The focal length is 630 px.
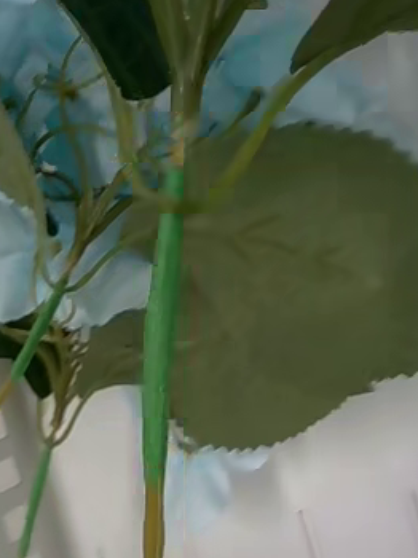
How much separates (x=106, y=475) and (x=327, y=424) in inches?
4.57

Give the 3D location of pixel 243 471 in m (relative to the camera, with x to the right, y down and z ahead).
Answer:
(0.016, 0.090, 0.288)

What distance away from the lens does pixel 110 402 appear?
1.037 feet

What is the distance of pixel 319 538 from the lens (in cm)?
28.8

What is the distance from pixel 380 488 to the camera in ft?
0.925

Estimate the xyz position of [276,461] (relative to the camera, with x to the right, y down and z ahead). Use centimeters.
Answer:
(3.2, 8.6, 29.4)

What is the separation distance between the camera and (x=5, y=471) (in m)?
0.304

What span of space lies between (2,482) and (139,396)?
8.1cm

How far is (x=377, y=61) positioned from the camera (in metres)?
0.284

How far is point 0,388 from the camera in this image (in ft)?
1.049

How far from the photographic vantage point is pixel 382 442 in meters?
0.283

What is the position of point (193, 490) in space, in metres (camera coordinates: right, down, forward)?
(-0.007, 0.100, 0.291)

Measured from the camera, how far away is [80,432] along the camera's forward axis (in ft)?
1.051

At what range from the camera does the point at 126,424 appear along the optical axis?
31.4 centimetres

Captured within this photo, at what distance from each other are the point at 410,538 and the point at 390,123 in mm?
181
